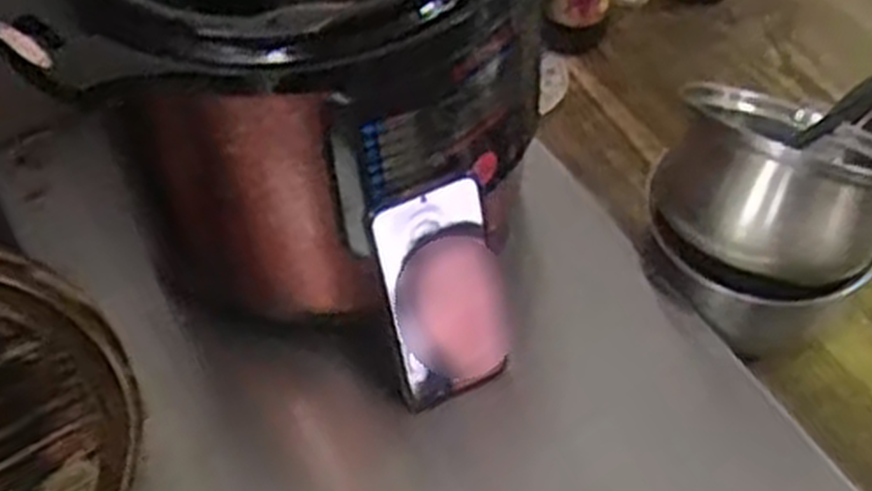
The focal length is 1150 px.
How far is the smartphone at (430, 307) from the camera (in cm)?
74.4
